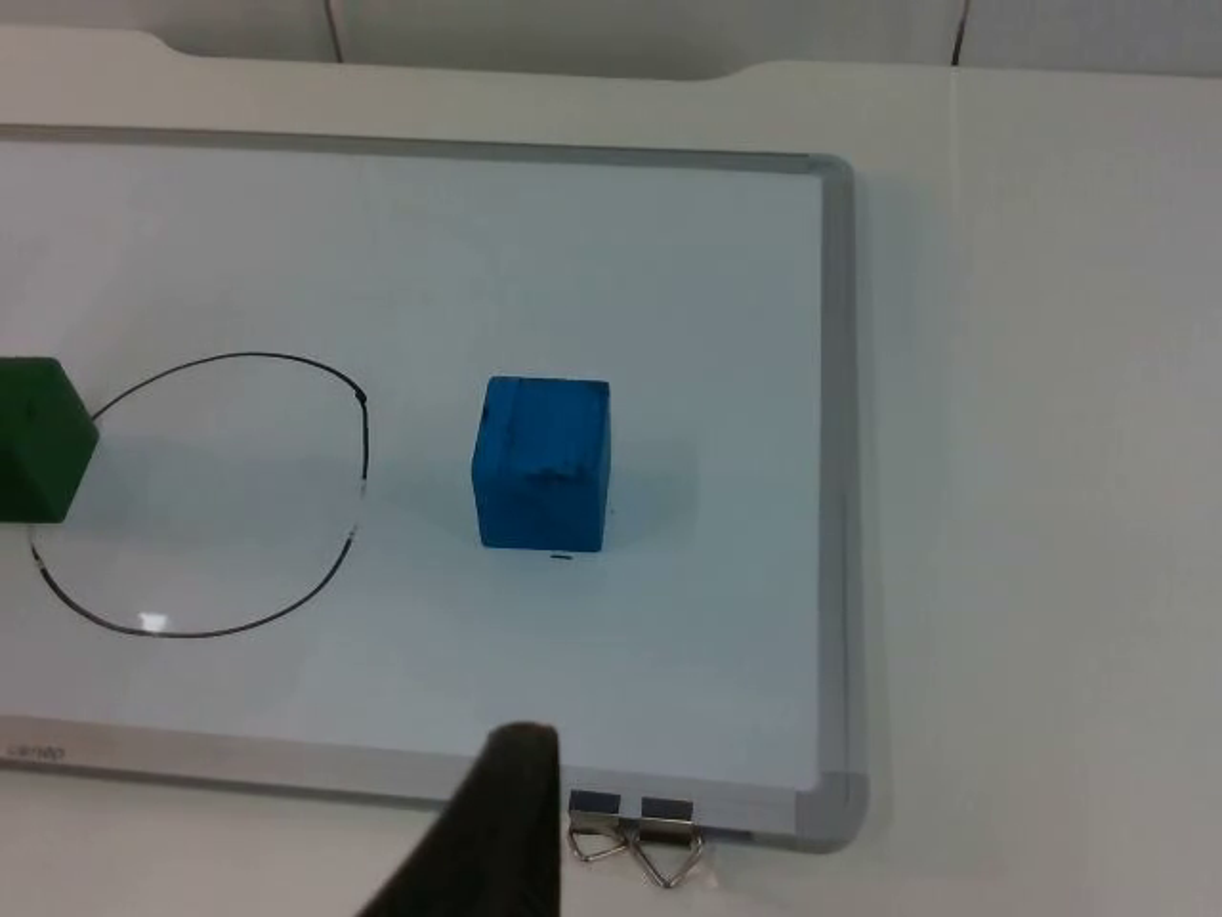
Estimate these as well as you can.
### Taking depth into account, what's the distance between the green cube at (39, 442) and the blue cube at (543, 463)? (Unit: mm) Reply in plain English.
My estimate is 211 mm.

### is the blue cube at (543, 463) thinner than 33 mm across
No

